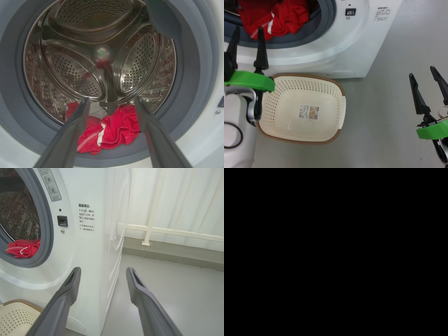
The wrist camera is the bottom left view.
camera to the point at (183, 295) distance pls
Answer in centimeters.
It's 67.1 centimeters away.
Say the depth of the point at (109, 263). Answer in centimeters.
31.1 centimeters from the camera.
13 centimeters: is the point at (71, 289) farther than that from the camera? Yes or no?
no
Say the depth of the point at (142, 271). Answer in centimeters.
Somewhere near 82.0 centimeters.
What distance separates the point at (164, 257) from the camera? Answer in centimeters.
Roughly 91.7 centimeters.
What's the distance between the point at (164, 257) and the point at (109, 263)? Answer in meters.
About 0.728 meters apart.
